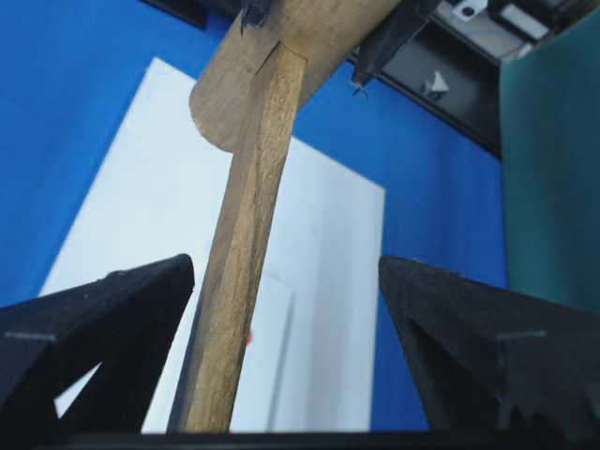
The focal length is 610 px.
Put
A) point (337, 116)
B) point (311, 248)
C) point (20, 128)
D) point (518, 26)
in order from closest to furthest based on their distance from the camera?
1. point (20, 128)
2. point (311, 248)
3. point (337, 116)
4. point (518, 26)

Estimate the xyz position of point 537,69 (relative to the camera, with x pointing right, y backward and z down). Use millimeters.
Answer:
(236, -596, -160)

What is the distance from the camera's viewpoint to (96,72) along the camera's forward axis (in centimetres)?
42.4

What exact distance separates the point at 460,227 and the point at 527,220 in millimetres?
60

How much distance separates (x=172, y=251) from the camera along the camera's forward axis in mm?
382

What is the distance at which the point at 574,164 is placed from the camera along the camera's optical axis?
1.697 ft

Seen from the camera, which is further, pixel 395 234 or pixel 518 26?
pixel 518 26

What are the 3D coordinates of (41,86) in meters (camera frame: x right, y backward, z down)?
(-0.165, -0.394, -0.095)

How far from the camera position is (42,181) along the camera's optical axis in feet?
1.194

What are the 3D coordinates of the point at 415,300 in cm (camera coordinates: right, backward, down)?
(2.4, -12.2, 1.3)

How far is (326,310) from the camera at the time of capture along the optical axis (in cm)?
43.2

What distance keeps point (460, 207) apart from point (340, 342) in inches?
9.30

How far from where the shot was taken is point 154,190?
397 millimetres

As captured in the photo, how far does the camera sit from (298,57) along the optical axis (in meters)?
0.197

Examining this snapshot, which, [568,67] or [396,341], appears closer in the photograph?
[396,341]

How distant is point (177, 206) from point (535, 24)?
1.391 metres

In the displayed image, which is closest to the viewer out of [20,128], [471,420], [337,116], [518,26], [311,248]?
[471,420]

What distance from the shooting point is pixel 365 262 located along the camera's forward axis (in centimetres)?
47.9

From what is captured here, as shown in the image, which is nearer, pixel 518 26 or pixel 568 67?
pixel 568 67

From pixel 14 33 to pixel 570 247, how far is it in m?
0.445

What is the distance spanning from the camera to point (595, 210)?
1.583 feet

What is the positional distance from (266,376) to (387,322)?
0.137 m

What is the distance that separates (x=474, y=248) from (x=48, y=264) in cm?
38.7
